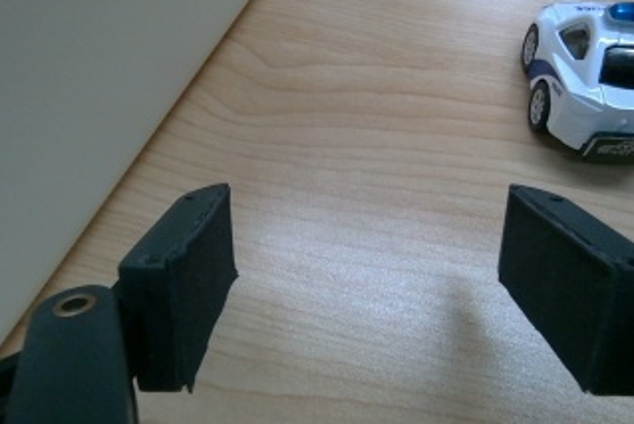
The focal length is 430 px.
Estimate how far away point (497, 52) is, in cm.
16.6
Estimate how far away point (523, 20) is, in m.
0.17
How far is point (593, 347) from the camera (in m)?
0.07
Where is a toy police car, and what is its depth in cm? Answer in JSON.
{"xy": [609, 60], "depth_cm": 12.1}
